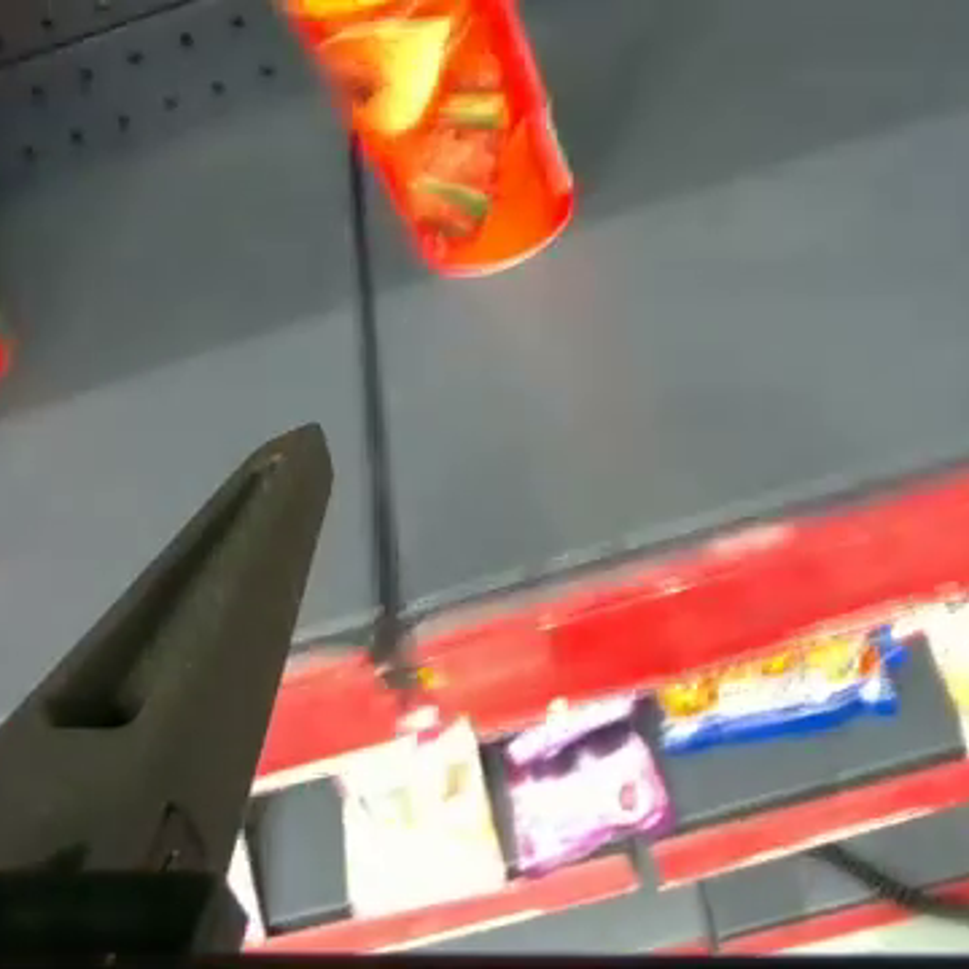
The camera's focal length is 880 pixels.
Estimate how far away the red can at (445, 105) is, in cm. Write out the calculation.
Actual size: about 6.5 cm
Endpoints: (364, 151), (533, 57)
Apparent size = sqrt((533 - 364)^2 + (151 - 57)^2) = 193 px
Distance = focal length * actual size / apparent size = 880 * 6.5 / 193 = 29.6 cm
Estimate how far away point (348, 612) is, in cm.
27.5
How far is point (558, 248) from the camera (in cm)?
34.1
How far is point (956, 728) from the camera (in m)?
0.603
